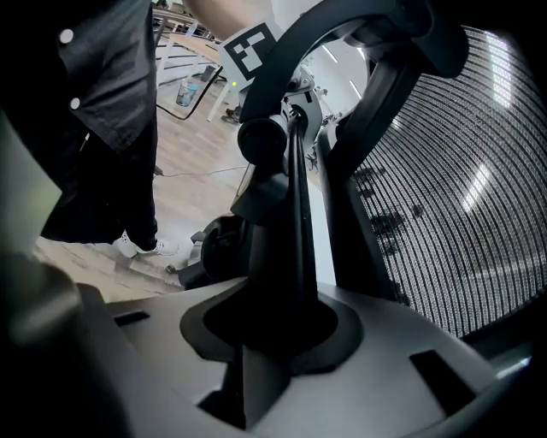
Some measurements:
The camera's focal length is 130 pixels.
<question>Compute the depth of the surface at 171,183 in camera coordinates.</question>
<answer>34.5 in</answer>
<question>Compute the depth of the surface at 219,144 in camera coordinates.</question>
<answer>53.0 in</answer>
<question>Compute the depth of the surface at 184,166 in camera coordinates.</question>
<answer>38.9 in</answer>
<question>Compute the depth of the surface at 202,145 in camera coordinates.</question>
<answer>46.2 in</answer>
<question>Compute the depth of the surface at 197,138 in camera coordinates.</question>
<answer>45.6 in</answer>
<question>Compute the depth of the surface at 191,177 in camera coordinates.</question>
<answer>39.8 in</answer>
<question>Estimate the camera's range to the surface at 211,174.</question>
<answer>45.9 in</answer>
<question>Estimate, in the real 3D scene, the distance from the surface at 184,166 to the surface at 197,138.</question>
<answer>17.2 in</answer>
